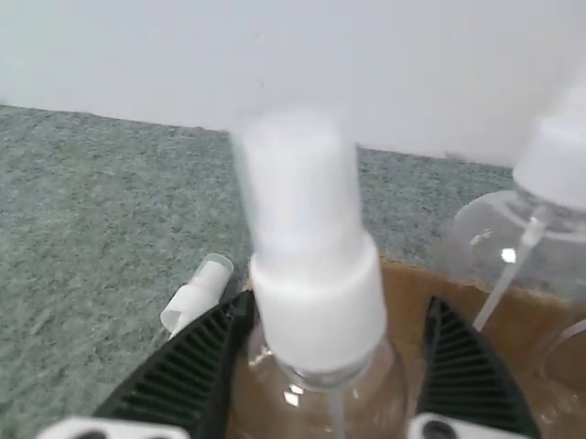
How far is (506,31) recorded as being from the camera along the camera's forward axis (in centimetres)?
23.4

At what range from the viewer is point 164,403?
0.081 meters

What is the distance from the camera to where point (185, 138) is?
32.2 centimetres

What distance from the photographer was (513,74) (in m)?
0.246

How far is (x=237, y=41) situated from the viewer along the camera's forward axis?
27.4 cm

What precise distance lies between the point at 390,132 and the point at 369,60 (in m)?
0.051

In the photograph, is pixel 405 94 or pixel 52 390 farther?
pixel 405 94

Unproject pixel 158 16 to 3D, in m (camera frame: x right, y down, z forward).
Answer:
(-0.095, -0.136, 0.276)

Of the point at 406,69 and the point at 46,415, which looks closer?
the point at 46,415

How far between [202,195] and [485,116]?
0.632ft

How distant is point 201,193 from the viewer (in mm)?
283

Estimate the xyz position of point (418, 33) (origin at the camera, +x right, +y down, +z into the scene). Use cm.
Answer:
(6.9, -11.1, 24.6)

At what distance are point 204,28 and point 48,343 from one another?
0.690 ft

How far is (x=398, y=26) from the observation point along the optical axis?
24.7 cm

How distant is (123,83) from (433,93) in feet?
0.745

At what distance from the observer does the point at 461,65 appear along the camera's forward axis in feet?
0.823

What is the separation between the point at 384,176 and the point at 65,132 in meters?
0.259

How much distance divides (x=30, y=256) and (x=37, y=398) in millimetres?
97

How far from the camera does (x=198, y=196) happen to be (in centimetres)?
28.1

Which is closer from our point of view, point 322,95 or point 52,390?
point 52,390

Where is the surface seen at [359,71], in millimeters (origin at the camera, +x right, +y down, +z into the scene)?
(37, -97, 268)
